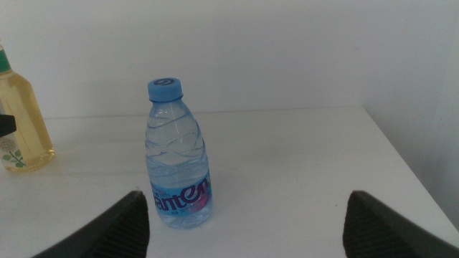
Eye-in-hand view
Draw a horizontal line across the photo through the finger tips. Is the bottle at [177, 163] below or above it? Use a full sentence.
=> The bottle at [177, 163] appears above the finger tips in the photo.
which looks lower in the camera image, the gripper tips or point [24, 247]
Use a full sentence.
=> Point [24, 247] is lower in the camera image.
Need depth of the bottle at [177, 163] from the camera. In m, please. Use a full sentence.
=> The bottle at [177, 163] has a depth from the camera of 0.326m.
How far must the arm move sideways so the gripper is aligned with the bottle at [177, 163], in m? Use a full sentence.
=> The arm's lateral step to align the jaws with the bottle at [177, 163] is 0.058m left.
